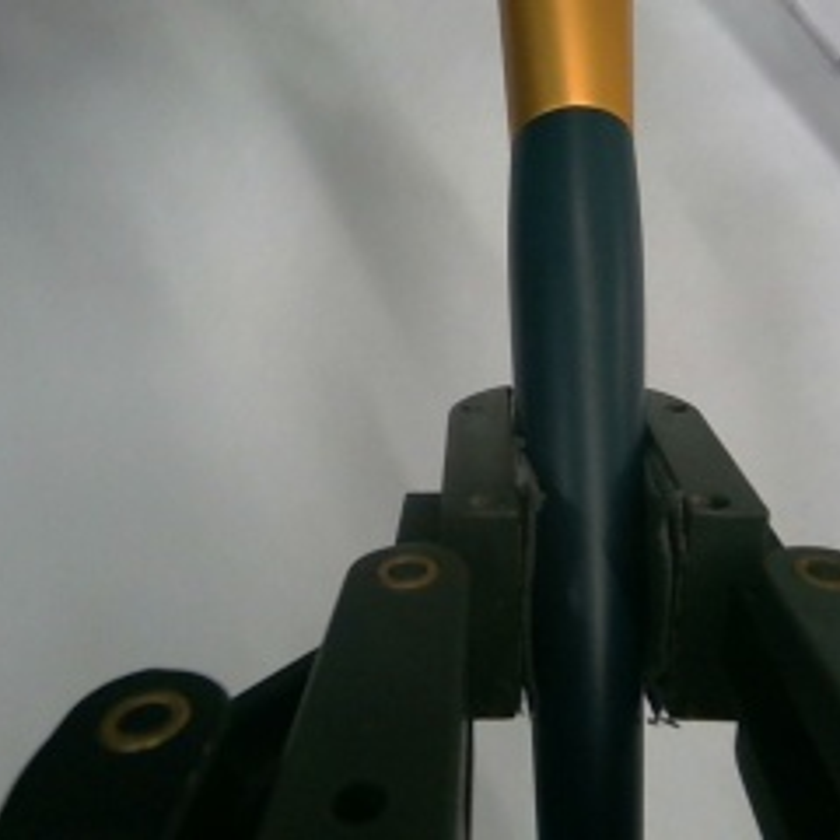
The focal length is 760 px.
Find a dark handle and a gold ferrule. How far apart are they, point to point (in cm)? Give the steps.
Dark handle: at (579, 351), depth: about 8.8 cm
Gold ferrule: at (565, 61), depth: about 9.2 cm
Difference across the image: about 3.6 cm
Depth difference = 9.2 - 8.8 = 0.4 cm
Total distance = sqrt(difference across the image^2 + depth difference^2) = sqrt(3.6^2 + 0.4^2) = 3.6 cm
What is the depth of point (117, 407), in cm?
19.7
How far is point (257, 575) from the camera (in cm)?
18.1
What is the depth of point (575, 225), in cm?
8.9
